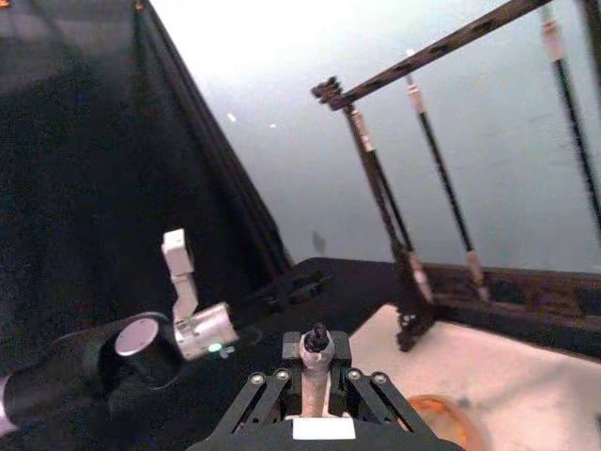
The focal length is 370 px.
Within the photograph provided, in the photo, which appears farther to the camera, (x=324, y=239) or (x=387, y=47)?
(x=324, y=239)

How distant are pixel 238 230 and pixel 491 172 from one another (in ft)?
2.52

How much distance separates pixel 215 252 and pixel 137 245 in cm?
21.6

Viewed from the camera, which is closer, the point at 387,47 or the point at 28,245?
the point at 387,47

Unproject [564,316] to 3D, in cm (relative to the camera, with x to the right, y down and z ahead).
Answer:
(25.7, 8.7, 35.3)

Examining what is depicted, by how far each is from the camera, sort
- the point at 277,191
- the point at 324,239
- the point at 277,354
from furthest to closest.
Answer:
the point at 277,191 → the point at 324,239 → the point at 277,354

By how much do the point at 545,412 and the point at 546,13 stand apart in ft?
1.10

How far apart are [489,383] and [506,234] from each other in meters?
0.25

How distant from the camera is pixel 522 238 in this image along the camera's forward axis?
53.3 cm

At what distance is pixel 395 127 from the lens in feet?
2.01

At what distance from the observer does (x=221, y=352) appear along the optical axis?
0.53 m

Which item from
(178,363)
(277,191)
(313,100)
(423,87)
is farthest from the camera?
(277,191)

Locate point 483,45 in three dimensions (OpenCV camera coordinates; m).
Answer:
(0.226, -0.221, 0.448)

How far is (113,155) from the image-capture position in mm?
973

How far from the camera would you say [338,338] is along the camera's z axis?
0.505ft

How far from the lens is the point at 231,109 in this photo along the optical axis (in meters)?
1.02

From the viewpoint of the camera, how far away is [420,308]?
0.51m

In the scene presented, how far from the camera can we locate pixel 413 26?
1.658 feet

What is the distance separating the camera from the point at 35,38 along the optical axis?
0.91 metres

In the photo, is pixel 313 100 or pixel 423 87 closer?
pixel 423 87

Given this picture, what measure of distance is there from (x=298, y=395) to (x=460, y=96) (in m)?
0.49

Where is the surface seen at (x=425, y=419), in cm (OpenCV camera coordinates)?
(12.9, 19.6, 37.1)

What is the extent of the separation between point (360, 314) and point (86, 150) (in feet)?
2.61
